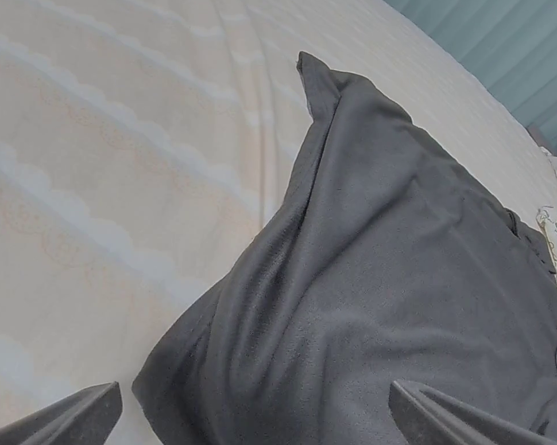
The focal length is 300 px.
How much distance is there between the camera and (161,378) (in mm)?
115

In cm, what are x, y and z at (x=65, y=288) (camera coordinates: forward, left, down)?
(11.8, 10.0, 3.0)

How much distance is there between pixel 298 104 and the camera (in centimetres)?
28.1

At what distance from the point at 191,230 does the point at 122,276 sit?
0.155 feet

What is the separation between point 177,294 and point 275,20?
0.393 meters

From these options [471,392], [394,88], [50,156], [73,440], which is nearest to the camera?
[73,440]

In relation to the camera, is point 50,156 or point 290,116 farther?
point 290,116

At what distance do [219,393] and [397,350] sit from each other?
0.412 ft

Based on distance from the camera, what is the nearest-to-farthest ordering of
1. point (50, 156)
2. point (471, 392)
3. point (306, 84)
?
point (50, 156), point (471, 392), point (306, 84)

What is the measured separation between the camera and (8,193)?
4.81 inches

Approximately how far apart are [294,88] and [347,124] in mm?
69

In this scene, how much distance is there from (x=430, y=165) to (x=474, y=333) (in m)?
0.197

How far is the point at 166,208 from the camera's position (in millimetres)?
164

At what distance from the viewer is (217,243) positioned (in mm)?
169

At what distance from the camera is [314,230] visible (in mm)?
187

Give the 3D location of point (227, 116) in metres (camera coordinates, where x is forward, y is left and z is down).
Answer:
(0.224, 0.039, -0.083)

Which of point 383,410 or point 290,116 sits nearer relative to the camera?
point 383,410

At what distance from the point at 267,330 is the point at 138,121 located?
159 mm

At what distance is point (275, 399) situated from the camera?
13.0 centimetres

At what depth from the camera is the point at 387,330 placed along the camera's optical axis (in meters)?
0.188

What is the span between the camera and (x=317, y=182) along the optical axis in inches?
8.38

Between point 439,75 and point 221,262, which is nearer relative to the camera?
point 221,262

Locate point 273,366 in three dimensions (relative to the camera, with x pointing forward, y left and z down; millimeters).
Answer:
(138, 2, 71)
